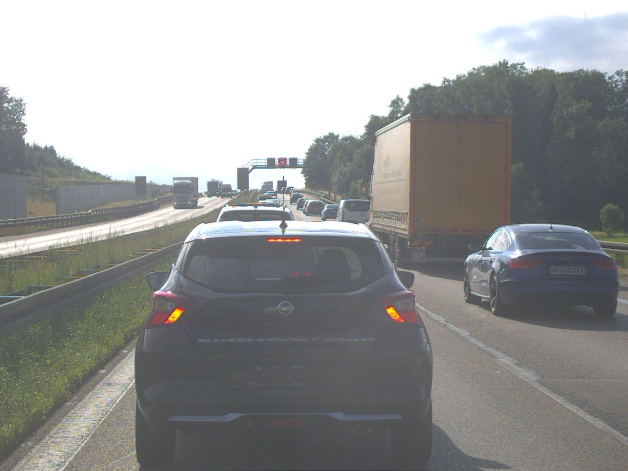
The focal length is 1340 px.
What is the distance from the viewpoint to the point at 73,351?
12788mm

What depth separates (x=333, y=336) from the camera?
24.8 feet

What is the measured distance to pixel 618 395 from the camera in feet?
37.7

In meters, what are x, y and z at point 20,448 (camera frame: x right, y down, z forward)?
(-1.88, 1.35, 8.62)

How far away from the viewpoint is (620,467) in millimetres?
8101

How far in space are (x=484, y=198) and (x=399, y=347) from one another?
26.4 metres

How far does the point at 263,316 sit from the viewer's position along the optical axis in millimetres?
7207

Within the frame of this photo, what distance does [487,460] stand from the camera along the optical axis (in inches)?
331

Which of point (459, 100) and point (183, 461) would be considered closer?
point (183, 461)

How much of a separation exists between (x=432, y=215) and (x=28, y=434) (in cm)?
2529

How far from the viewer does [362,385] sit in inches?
296

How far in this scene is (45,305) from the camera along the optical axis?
42.2ft

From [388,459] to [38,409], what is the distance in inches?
111

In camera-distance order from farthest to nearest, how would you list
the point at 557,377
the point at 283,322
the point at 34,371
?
the point at 557,377 > the point at 34,371 > the point at 283,322

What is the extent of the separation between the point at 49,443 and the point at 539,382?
510 centimetres

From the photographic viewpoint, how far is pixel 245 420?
24.3 ft

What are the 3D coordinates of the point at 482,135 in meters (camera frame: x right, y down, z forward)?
(4.20, -2.49, 33.61)

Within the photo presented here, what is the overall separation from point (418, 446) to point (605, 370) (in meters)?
6.13

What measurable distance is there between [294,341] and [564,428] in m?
2.90

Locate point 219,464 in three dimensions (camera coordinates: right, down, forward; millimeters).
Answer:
(-550, 1330, 7863)

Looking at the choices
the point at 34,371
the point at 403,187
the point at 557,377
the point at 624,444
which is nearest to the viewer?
the point at 624,444

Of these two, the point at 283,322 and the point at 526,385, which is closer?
the point at 283,322
